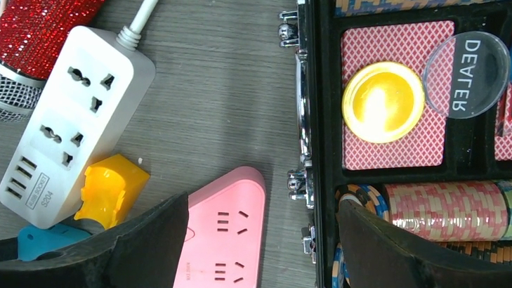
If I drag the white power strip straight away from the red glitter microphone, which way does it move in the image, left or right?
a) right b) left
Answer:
a
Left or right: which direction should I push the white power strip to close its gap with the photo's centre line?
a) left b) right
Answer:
b
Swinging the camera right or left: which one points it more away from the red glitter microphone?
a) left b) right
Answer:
b
